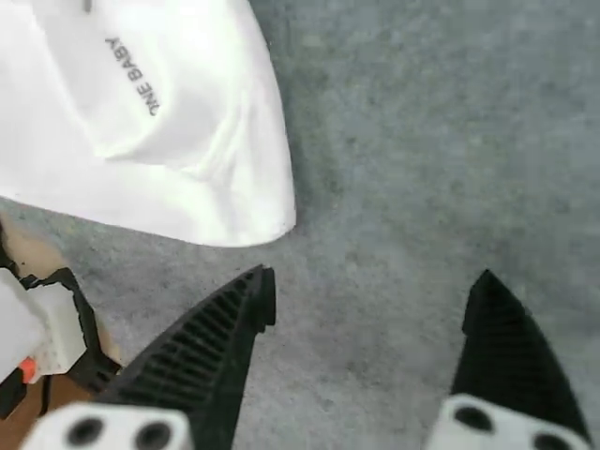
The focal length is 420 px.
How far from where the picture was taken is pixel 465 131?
0.131m

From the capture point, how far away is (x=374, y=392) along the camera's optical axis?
0.670 feet

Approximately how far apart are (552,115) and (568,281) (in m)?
0.062

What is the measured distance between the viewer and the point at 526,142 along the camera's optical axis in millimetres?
129

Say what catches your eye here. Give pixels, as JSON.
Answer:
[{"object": "white shirt", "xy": [141, 112]}]

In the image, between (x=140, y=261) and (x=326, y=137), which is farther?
(x=140, y=261)

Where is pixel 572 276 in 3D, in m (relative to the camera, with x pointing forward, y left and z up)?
(0.148, -0.096, -0.020)

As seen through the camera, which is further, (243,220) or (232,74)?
(243,220)

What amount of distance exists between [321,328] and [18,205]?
15.2 centimetres

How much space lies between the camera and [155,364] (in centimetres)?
9.0

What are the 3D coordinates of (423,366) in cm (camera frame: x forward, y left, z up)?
(18.8, -5.7, -6.4)

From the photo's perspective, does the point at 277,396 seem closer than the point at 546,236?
No

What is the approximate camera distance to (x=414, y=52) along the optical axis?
12.3 cm

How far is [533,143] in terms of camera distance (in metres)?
0.128

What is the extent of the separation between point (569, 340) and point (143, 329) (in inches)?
7.58

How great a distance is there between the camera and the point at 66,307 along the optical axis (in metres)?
0.231

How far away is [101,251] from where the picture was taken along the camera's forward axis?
0.658 feet

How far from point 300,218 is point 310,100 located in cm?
4.6
